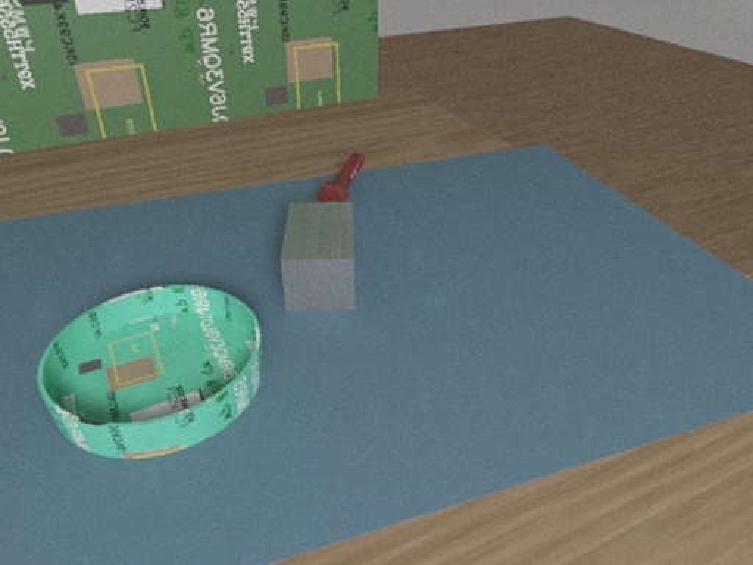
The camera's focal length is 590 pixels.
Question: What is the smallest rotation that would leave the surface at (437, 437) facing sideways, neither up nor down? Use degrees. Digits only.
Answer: 90

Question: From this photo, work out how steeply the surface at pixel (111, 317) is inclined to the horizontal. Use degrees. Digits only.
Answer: 87

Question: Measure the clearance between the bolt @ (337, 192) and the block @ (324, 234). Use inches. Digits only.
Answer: 2.4

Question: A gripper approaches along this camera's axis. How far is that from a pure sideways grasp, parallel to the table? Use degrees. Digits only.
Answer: 35

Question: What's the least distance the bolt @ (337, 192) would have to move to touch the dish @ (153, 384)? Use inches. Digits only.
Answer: 6.7

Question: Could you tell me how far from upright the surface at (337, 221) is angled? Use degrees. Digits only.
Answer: 90

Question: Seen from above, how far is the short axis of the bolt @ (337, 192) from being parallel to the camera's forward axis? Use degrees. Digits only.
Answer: 76

